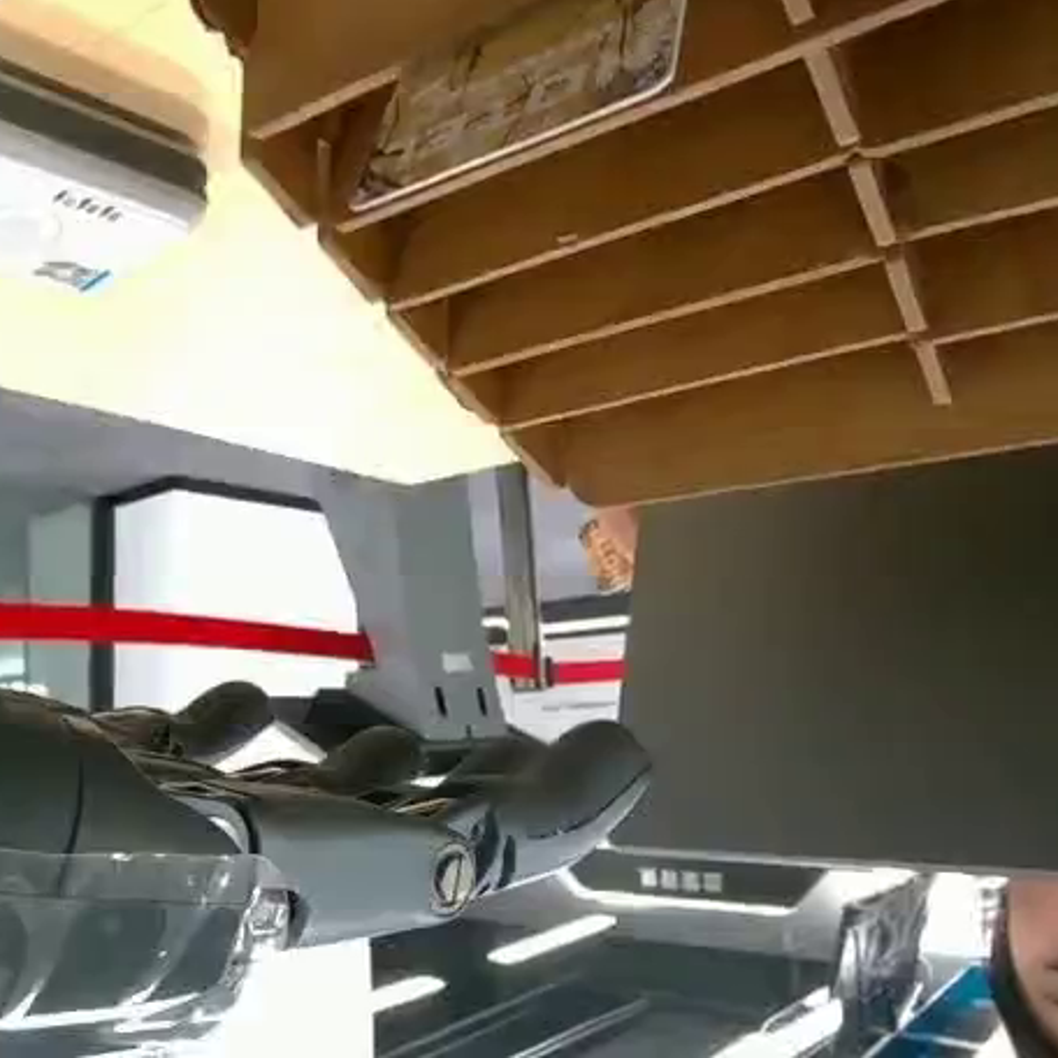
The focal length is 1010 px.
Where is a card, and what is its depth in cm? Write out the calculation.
Location: (527, 70)
Endpoints: (372, 144), (685, 9)
Span in pixels = √((685 − 372)² + (144 − 9)²) = 341 px
True span ≈ 5.4 cm
Distance = focal length × true span ÷ span in pixels = 1010 × 5.4 ÷ 341 = 16.0 cm
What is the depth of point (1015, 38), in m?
0.170
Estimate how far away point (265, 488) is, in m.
3.820
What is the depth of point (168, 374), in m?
0.570
